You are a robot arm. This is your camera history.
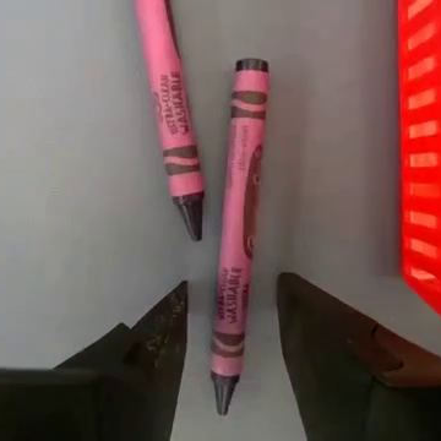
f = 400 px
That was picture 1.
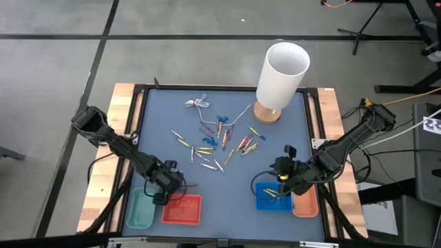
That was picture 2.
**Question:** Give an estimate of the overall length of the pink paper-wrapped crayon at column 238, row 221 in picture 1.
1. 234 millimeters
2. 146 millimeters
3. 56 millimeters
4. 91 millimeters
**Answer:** 4

